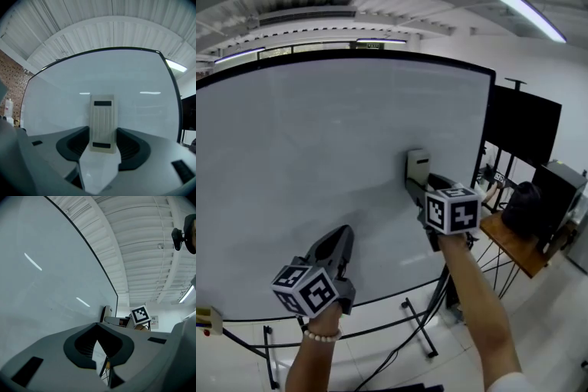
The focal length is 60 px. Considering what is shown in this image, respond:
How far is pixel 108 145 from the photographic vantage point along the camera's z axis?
94mm

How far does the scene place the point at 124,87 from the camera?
15.0cm

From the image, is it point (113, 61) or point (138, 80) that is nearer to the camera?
point (138, 80)

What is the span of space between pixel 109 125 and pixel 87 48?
177.0 cm

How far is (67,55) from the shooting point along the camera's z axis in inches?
56.48

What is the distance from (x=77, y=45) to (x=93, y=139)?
182.0cm

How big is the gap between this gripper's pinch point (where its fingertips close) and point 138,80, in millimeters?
157

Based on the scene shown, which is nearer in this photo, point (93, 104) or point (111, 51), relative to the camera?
point (93, 104)

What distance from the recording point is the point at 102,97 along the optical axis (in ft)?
0.363

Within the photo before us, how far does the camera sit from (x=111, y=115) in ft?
0.329

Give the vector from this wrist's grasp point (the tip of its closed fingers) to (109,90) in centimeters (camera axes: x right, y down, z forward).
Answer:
(2.9, -7.2, 5.1)

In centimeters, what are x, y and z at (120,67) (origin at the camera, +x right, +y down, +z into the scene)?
(7.3, -10.1, 16.9)

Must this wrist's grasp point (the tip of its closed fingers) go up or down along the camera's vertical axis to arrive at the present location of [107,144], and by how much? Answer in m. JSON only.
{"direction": "down", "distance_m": 0.040}

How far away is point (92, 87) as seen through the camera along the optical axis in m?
0.178

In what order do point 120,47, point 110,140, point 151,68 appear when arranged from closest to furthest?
point 110,140 → point 151,68 → point 120,47

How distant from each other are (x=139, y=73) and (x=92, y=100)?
0.164 meters

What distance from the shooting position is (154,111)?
0.116 m

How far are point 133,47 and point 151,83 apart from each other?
18.4cm

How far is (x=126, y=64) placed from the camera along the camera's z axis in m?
0.166

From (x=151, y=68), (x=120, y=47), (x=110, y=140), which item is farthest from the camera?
(x=120, y=47)

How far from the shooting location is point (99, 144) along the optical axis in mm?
91

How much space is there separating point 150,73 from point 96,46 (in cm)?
158.3

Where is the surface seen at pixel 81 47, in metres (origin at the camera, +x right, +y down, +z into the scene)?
(-0.445, -1.295, 1.195)

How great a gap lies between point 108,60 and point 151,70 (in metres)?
0.156

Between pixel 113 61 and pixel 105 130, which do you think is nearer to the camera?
pixel 105 130

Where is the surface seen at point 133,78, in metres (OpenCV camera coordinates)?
(0.105, -0.058, 0.149)
